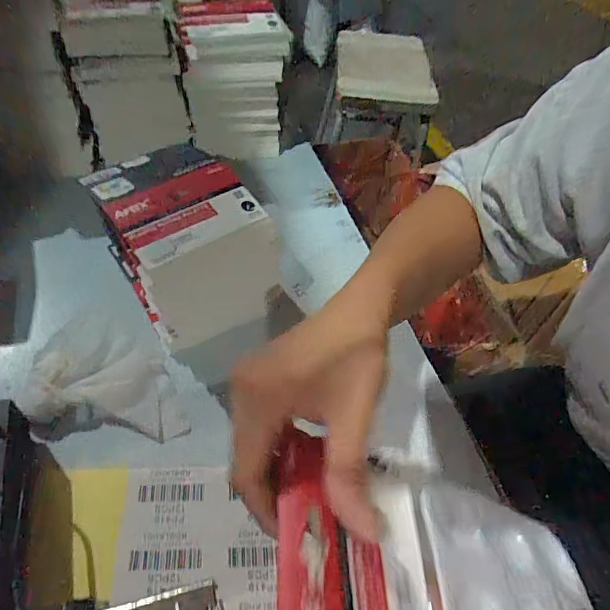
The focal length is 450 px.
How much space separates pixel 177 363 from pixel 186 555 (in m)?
0.143

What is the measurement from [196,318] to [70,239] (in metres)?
0.178

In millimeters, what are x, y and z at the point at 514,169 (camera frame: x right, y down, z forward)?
(131, -85, 304)

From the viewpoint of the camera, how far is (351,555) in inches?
7.25

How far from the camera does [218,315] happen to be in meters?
0.363

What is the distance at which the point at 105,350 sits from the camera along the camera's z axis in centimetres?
35.0

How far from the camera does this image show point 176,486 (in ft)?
0.948

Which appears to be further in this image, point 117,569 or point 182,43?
point 182,43

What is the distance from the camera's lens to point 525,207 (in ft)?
1.004

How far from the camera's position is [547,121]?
11.05 inches

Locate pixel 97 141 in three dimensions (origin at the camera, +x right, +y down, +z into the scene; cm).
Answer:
(-23.5, -18.4, 49.1)

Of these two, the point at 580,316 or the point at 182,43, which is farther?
the point at 182,43

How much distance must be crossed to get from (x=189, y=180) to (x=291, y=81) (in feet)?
0.831

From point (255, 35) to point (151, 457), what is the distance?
0.425 m

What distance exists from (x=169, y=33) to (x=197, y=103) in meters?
0.069

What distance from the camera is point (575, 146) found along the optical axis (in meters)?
0.268

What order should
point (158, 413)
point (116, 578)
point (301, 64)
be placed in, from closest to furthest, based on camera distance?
point (116, 578) < point (158, 413) < point (301, 64)

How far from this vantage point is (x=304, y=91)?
53.5cm

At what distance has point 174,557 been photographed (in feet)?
0.861

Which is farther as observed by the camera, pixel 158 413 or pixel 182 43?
pixel 182 43

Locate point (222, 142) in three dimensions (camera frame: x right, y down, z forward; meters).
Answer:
(-0.102, -0.194, 0.538)

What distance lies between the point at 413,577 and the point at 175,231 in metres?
0.244

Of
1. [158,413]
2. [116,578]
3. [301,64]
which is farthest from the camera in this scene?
[301,64]
